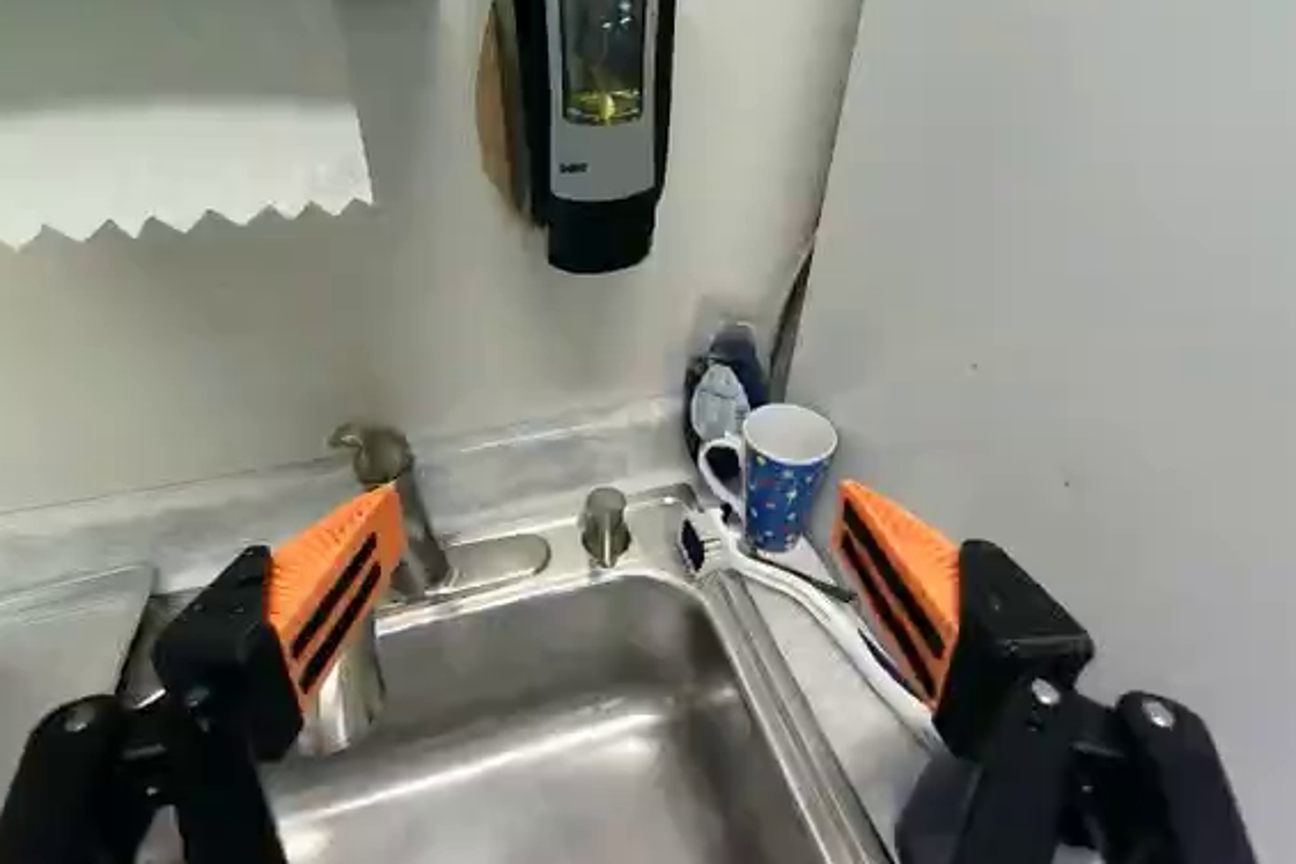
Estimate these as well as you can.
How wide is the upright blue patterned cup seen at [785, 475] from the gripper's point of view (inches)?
~5.5 in

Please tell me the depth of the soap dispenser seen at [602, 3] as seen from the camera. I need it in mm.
~336 mm

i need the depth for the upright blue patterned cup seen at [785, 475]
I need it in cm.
~50.7 cm

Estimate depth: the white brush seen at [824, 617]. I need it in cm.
~49.9 cm

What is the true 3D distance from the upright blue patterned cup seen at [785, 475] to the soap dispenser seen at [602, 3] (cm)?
~40.3 cm

